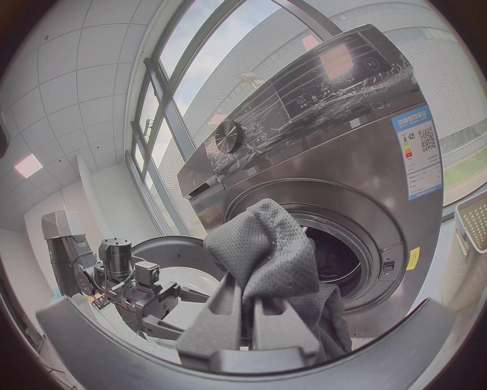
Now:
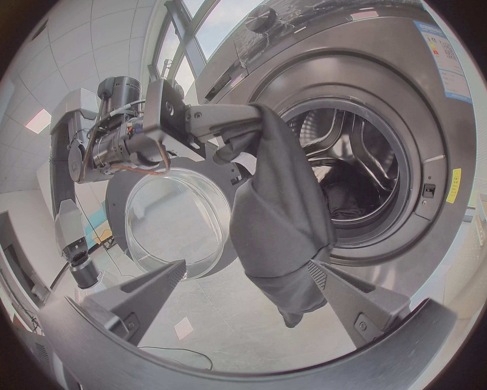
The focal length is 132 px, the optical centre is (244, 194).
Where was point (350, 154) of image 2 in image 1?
hidden
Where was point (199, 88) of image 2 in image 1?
[180, 185]
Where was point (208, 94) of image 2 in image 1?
[190, 193]
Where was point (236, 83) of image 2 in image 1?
[214, 193]
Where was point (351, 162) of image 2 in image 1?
hidden
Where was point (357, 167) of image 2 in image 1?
hidden
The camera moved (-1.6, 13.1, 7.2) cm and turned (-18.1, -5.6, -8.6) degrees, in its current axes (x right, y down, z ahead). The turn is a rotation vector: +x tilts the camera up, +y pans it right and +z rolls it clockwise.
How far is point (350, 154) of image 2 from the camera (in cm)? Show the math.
Same point in image 1: hidden, so can't triangulate
Depth by eye ~ 37.5 cm
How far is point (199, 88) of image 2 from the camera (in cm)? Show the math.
Same point in image 1: (180, 185)
Lens distortion: too large to triangulate
Depth by eye ~ 32.0 cm
